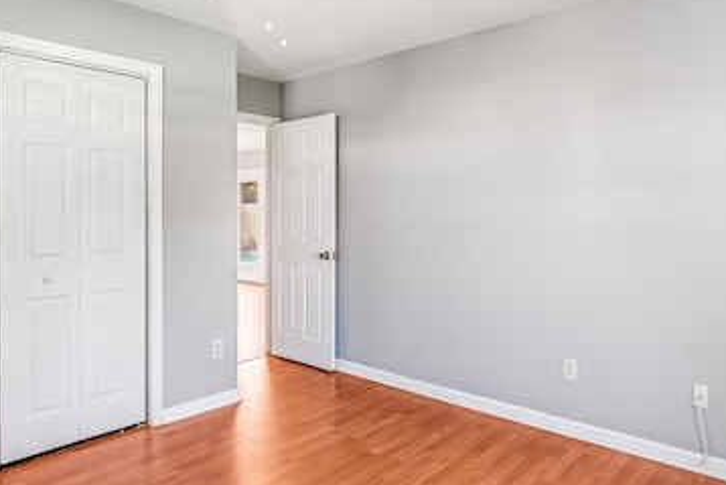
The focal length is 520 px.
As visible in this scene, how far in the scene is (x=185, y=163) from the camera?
322 centimetres

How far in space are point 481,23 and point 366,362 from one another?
2.58 metres

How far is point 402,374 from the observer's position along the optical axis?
3.91m

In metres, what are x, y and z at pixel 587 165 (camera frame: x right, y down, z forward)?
(1.25, -0.44, 3.01)

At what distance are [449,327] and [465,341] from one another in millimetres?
147

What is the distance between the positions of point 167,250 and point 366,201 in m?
1.58

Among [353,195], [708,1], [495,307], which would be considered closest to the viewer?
[708,1]

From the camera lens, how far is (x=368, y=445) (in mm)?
2939

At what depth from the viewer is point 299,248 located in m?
4.44

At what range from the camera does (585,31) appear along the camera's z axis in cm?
298

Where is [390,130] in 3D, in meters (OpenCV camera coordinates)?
(0.19, -0.85, 3.90)

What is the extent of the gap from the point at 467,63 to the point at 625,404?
7.36ft

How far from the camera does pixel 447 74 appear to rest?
3.56m

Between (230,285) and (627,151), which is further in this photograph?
(230,285)

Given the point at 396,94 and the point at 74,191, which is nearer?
the point at 74,191

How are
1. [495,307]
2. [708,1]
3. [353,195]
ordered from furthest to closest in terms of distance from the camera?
[353,195] → [495,307] → [708,1]

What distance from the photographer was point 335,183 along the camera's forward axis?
421cm

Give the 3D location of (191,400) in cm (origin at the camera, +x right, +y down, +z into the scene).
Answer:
(-111, 100, 331)

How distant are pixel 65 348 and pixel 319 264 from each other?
2.02 m

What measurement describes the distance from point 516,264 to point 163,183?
2232 millimetres

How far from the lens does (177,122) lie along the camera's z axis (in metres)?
3.17

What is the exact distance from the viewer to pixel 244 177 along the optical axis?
906cm
